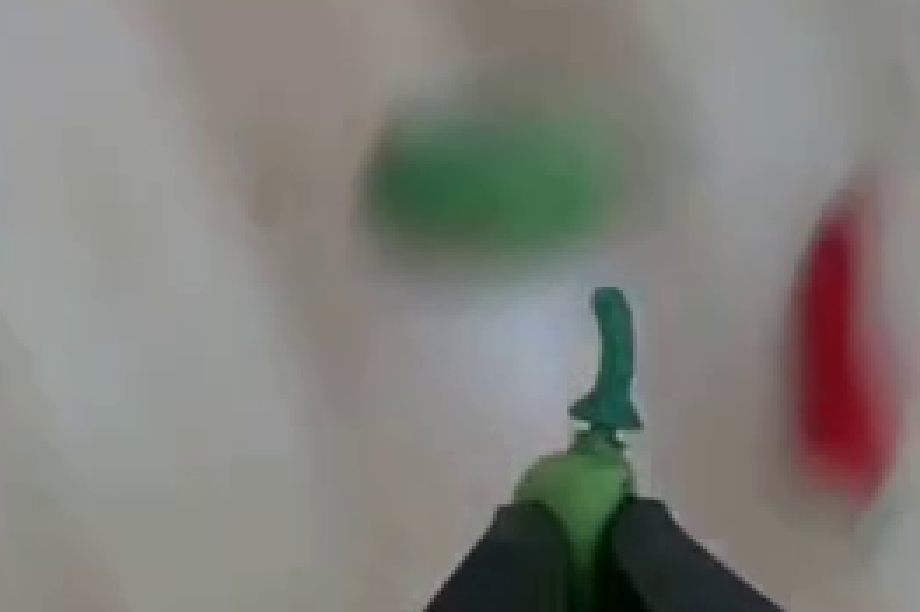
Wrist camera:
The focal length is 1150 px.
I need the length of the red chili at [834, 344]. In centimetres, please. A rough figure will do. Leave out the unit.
5
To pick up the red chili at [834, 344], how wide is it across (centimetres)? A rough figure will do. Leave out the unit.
2
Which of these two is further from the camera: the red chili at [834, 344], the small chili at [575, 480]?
red chili
